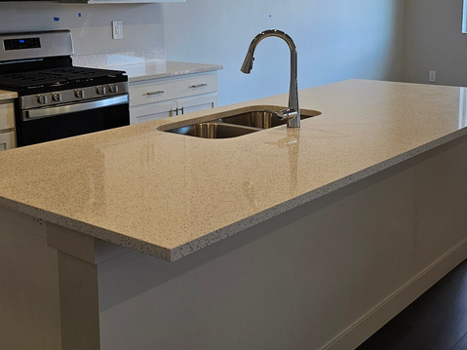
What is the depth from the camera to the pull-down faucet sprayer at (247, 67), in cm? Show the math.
Edges: (282, 31), (287, 126)
Physical size across the line of sight ~ 36.0 cm
Apparent size = sqrt((287 - 282)**2 + (126 - 31)**2) = 95 px
Focal length ~ 630 px
Distance = focal length * physical size / apparent size = 630 * 36.0 / 95 = 238.7 cm
